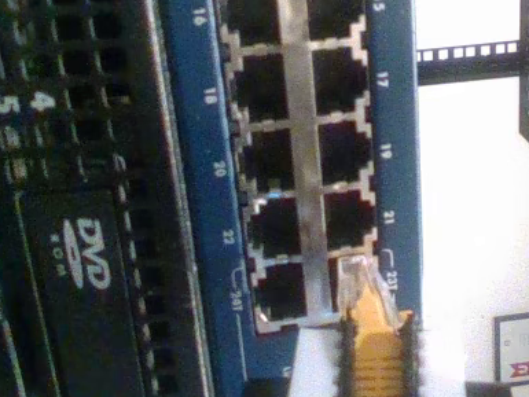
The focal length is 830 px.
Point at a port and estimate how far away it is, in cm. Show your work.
Location: (341, 74)
Edge pixels: (338, 49), (343, 112)
Size in the image = sqrt((343 - 338)^2 + (112 - 49)^2) = 63 px
Physical size: about 1.2 cm
Distance from the camera = focal length * physical size / size in the image = 830 * 1.2 / 63 = 15.8 cm
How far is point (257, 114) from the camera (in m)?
0.154
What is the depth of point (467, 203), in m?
4.249
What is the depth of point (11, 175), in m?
0.138
